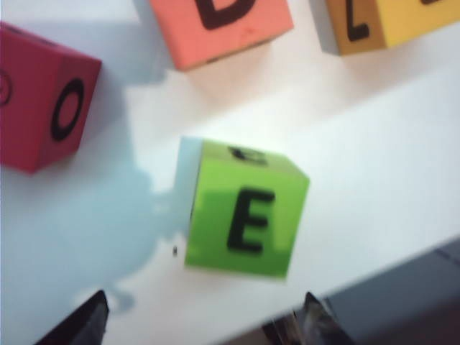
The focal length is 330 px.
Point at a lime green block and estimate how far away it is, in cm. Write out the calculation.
Location: (251, 192)
Edges: (194, 202), (299, 219)
Size in pixels = sqrt((299 - 194)^2 + (219 - 202)^2) = 106 px
Physical size: about 4.8 cm
Distance from the camera = focal length * physical size / size in pixels = 330 * 4.8 / 106 = 14.9 cm
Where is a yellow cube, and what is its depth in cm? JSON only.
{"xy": [366, 24], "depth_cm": 14.2}
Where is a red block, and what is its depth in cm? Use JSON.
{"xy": [48, 79], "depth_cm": 12.6}
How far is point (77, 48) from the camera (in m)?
0.169
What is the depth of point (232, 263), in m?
0.151
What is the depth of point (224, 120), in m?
0.184
